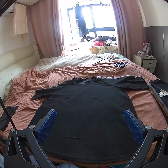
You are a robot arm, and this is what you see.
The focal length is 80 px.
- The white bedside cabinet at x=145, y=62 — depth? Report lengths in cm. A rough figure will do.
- around 114 centimeters
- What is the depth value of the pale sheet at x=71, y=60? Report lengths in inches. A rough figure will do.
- around 46 inches
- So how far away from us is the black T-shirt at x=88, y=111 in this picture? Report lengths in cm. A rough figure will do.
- around 38 centimeters
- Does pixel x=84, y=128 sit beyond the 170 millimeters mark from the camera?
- yep
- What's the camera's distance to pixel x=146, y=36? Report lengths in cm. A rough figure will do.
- around 119 centimeters
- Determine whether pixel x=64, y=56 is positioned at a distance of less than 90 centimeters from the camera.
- nope
